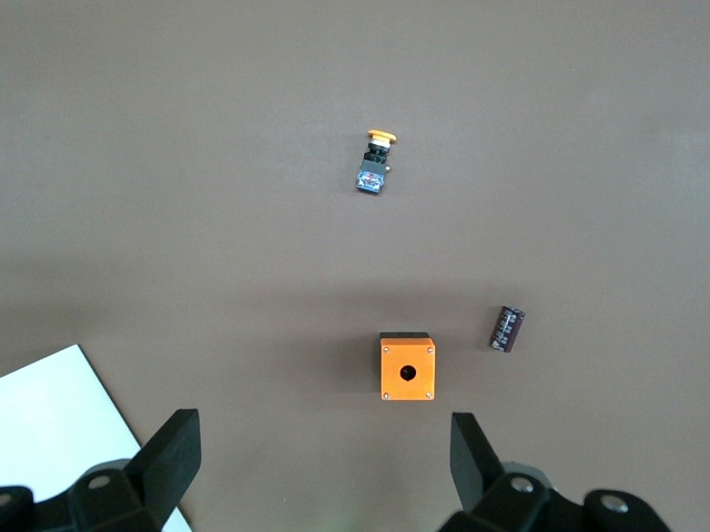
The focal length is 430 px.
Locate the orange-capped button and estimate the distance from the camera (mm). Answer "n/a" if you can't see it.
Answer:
374,163, 572 millimeters
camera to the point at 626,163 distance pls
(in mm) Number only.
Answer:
594
